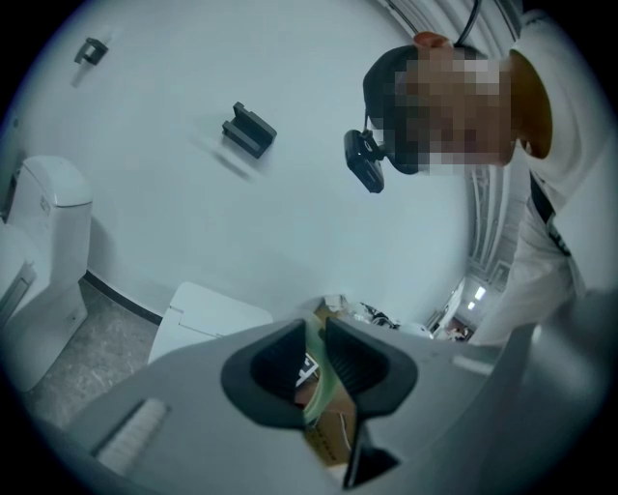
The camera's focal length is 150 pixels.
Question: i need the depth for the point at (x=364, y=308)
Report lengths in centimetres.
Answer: 90.9

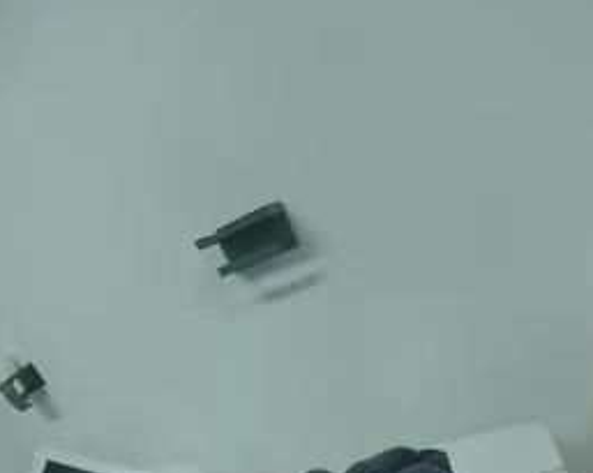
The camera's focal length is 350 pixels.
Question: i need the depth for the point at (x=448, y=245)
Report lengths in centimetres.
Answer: 67.7

